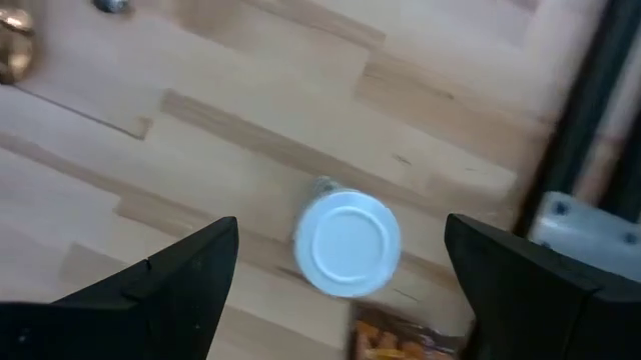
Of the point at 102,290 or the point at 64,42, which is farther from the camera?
the point at 64,42

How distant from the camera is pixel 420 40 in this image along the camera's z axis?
0.246 meters

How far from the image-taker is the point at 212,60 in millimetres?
245

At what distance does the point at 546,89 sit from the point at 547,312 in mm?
241

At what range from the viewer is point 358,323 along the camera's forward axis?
244mm

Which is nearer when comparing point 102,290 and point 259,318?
point 102,290

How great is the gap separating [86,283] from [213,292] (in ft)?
0.750

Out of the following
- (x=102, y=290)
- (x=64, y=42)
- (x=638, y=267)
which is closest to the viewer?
(x=102, y=290)

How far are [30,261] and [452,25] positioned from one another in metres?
0.371

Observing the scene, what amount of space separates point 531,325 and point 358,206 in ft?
0.244

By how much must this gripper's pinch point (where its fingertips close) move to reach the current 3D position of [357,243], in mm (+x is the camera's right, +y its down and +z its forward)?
(5, 9, 26)

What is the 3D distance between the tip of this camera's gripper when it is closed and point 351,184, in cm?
14.1

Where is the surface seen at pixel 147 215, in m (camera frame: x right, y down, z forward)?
(-0.132, 0.028, 0.248)

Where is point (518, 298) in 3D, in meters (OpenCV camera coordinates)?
(0.046, 0.028, 0.074)

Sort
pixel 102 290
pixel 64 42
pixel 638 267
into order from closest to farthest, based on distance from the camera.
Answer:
pixel 102 290
pixel 638 267
pixel 64 42

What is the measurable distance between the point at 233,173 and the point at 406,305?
0.167 metres

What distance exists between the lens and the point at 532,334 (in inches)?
2.78

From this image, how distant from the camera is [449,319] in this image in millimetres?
251

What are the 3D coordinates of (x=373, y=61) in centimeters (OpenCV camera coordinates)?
(4.1, -8.9, 24.6)

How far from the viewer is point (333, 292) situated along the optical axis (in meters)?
0.137

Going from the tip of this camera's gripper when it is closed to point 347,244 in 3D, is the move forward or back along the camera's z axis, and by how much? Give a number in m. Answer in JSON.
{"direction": "forward", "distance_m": 0.026}

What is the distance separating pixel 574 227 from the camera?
0.224 meters

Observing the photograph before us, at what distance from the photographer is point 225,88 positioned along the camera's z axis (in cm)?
24.6

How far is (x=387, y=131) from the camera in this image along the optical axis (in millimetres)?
248

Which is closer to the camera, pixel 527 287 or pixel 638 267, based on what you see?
pixel 527 287

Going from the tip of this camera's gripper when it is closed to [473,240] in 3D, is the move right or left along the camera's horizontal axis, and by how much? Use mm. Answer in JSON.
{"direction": "right", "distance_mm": 33}
